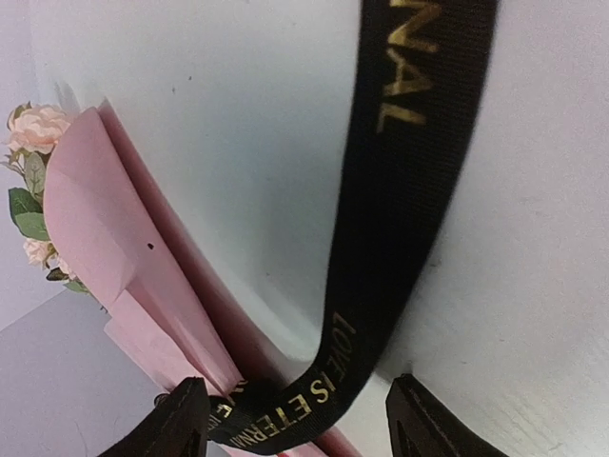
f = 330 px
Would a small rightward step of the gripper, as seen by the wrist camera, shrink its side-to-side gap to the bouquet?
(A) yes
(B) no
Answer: (B) no
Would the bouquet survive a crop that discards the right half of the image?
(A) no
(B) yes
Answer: (B) yes
